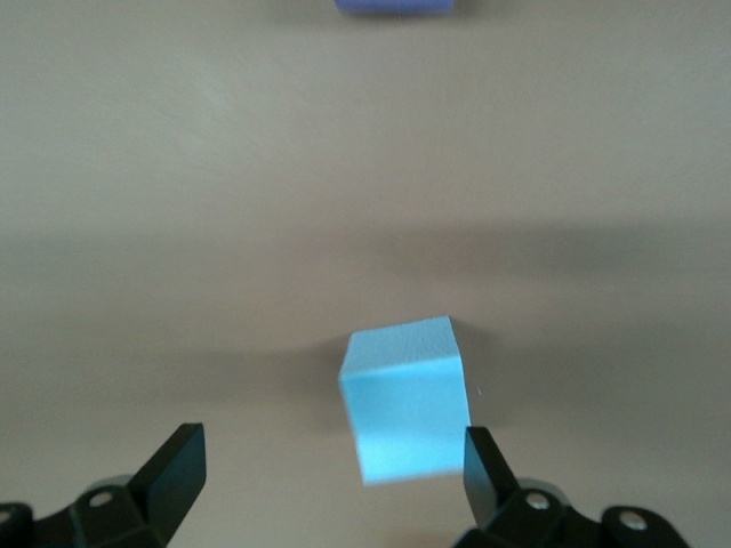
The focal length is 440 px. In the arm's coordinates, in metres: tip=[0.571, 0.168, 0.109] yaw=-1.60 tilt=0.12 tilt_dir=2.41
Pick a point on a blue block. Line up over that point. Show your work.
Blue block: pixel (407, 400)
Spot straight below the gripper: (352, 381)
Gap right in the image ≈ 0.026 m
Gap up in the image ≈ -0.008 m
Image right, in the arm's axes = (cos(yaw), sin(yaw)) = (cos(-1.60), sin(-1.60)) = (-0.029, -1.000)
Image up, in the arm's axes = (-sin(yaw), cos(yaw)) = (1.000, -0.029)
Move = gap right · image right + gap up · image up = 0.026 · (-0.029, -1.000) + (-0.008) · (1.000, -0.029) = (-0.009, -0.026) m
Target = tip + move = (0.571, 0.168) + (-0.009, -0.026) = (0.562, 0.142) m
Distance to move = √((-0.009)² + (-0.026)²) = 0.028 m
Lined up before the move (within 0.02 m)? 0.028 ≥ 0.02, so no
